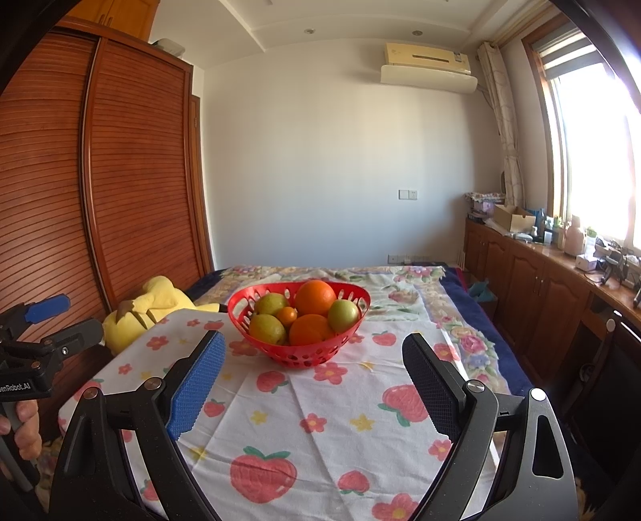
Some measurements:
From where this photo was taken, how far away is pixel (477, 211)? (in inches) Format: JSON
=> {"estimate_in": 70.2}
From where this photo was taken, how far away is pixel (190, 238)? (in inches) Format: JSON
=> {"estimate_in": 51.8}
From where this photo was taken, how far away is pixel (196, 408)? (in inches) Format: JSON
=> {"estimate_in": 2.9}
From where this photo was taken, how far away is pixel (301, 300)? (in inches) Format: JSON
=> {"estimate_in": 17.8}
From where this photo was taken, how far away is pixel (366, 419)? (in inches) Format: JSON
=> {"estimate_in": 11.2}
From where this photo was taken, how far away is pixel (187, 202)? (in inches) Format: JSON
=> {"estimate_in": 49.7}
